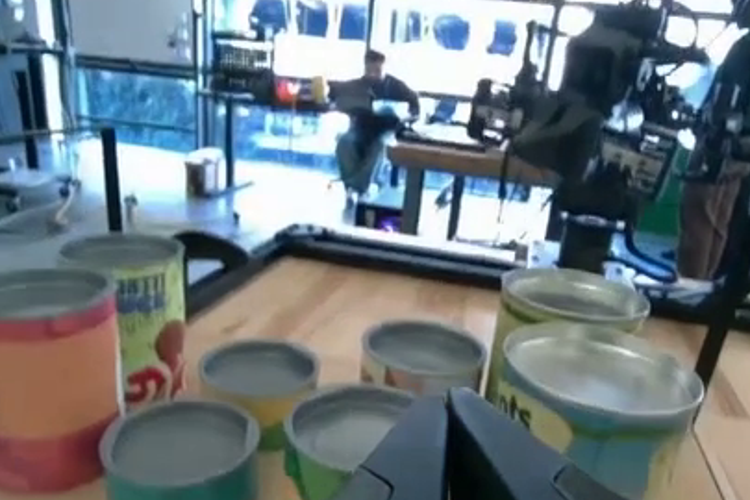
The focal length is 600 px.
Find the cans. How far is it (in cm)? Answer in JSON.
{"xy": [32, 380], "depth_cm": 24.3}
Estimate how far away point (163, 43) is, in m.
3.874
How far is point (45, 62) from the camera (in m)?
3.623
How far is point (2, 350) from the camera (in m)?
0.236
